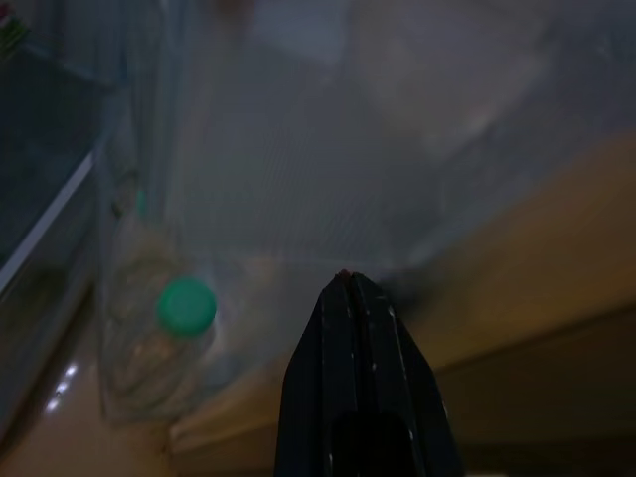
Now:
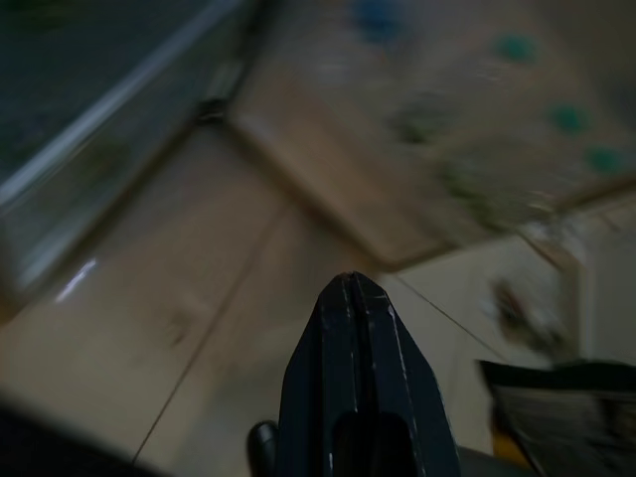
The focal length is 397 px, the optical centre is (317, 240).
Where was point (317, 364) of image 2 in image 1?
on the gripper
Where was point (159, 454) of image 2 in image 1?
out of view
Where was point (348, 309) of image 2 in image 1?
on the gripper
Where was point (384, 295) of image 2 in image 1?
on the gripper
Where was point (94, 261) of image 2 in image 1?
[74, 367]
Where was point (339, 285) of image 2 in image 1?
on the gripper
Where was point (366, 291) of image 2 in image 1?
on the gripper
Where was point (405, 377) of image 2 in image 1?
on the gripper
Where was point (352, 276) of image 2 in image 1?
on the gripper
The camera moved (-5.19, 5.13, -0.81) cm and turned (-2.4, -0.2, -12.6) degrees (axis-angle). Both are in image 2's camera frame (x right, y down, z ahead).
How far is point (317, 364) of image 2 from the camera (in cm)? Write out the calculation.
In image 1: it moves with the camera, so can't triangulate
Depth by eye ≈ 7.7 cm
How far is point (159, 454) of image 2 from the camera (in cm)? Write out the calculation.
In image 1: out of view, so can't triangulate
Depth by eye ≈ 59.7 cm
